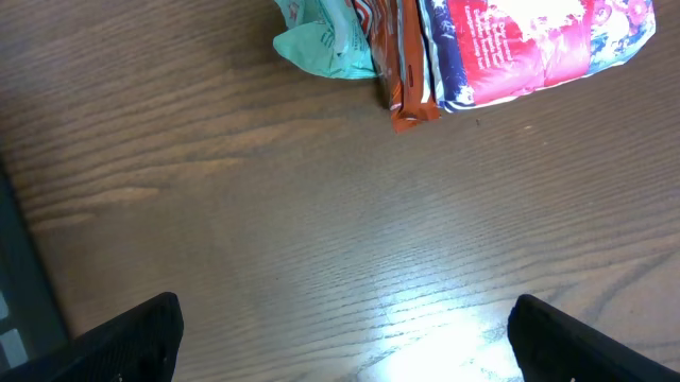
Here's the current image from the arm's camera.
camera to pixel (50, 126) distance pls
Around 11.0 inches
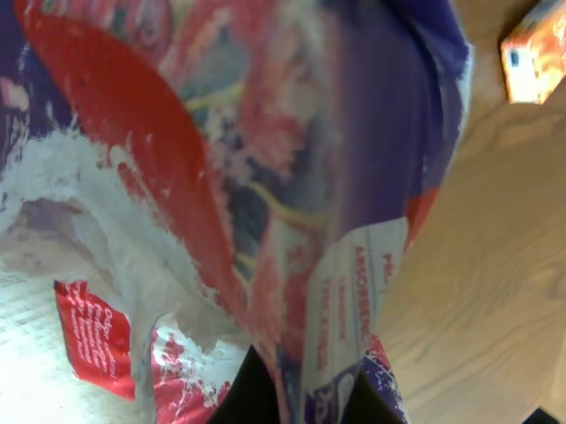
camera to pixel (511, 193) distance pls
Around 13.6 inches
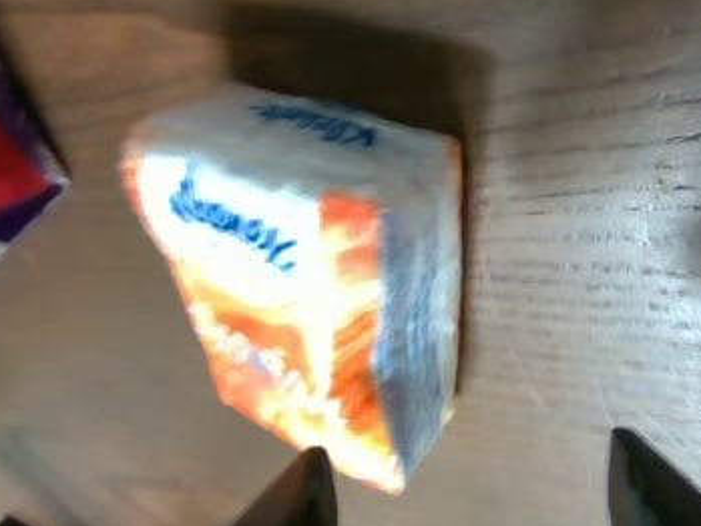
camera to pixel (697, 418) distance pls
Around 4.4 inches
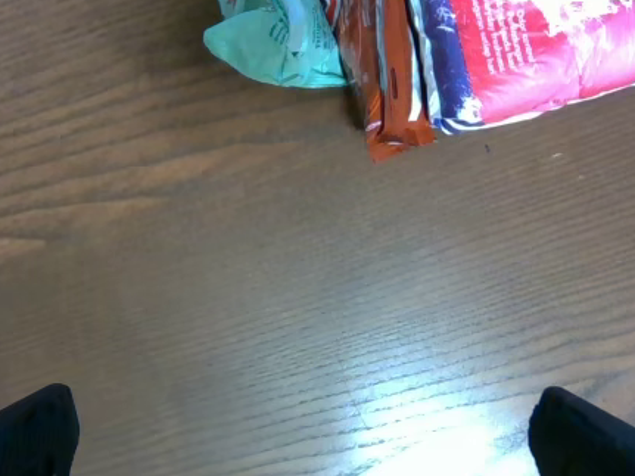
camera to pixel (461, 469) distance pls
Around 10.9 inches
